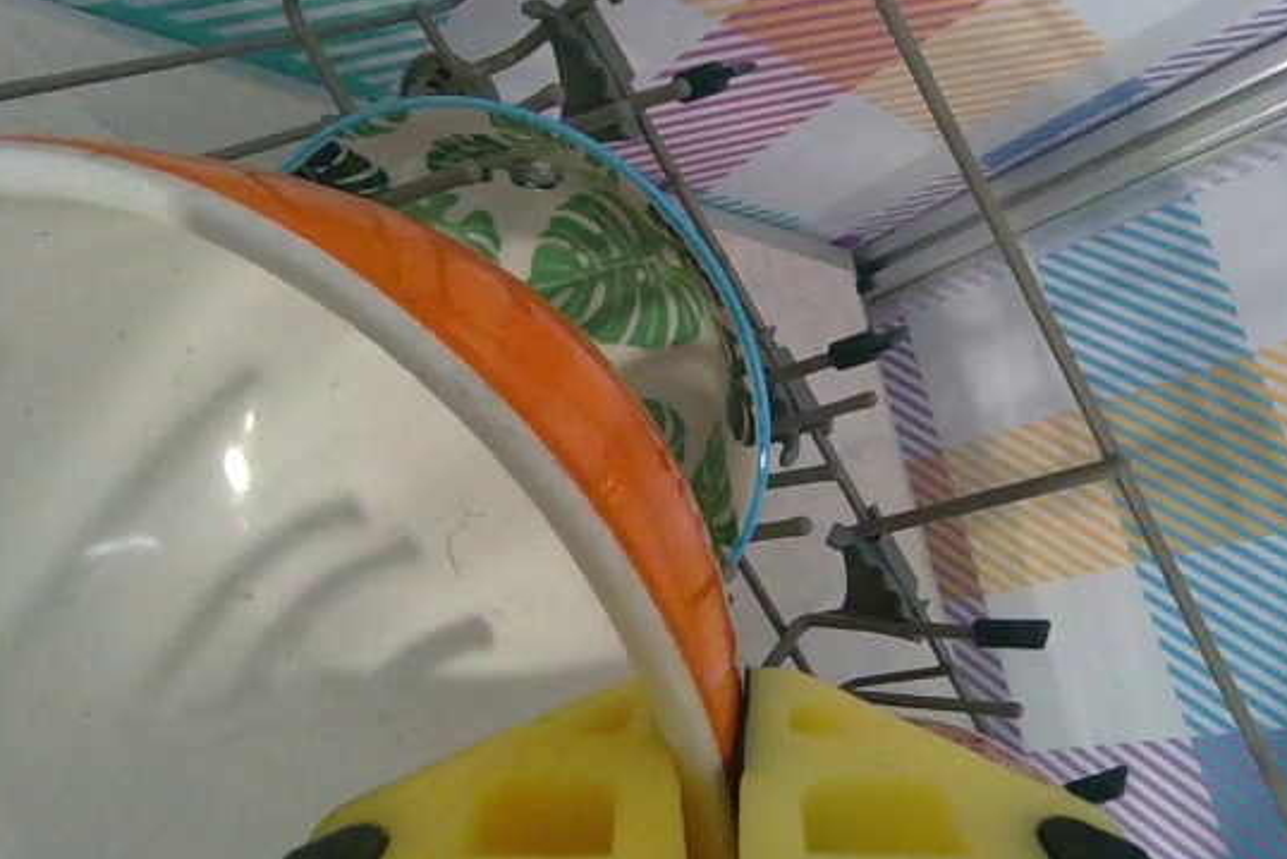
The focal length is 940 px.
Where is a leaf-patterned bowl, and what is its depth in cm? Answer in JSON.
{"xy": [620, 269], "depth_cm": 21.8}
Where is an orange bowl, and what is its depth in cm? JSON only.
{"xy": [632, 484], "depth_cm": 7.5}
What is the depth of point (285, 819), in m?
0.136
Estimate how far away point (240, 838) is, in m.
0.134
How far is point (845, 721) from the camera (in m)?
0.078
